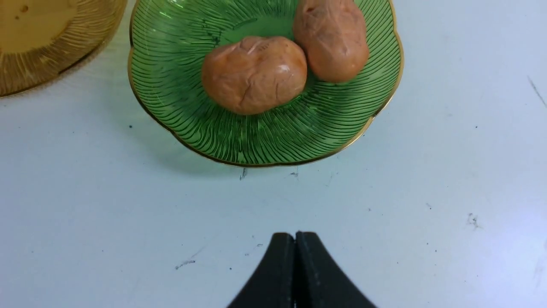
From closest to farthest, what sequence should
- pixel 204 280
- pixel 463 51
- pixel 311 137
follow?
pixel 204 280, pixel 311 137, pixel 463 51

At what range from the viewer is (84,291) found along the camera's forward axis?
313mm

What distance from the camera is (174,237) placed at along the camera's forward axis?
0.329 m

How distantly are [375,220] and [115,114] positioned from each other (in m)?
0.259

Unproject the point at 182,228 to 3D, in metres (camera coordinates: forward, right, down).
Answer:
(0.332, -0.085, 0.058)

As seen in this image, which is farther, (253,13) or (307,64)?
(253,13)

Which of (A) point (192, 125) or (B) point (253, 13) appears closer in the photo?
(A) point (192, 125)

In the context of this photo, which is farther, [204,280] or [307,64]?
[307,64]

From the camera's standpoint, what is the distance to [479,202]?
34.6 cm

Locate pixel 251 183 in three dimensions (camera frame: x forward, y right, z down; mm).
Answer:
(347, -28, 20)

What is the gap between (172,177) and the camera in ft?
1.138

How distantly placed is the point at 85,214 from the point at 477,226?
338 millimetres

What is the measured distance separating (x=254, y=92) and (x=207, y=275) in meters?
0.156

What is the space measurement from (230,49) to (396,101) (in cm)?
16.7

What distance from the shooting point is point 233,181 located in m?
0.347

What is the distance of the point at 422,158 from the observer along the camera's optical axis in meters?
0.358

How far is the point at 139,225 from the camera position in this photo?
13.07 inches

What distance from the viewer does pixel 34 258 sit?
1.053 ft

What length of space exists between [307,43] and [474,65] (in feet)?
0.591

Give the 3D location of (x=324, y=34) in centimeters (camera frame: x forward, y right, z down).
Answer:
(32.8, 3.6, -10.7)

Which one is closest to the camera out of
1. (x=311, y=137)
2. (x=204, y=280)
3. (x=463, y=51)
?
(x=204, y=280)

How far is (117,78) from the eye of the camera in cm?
37.8
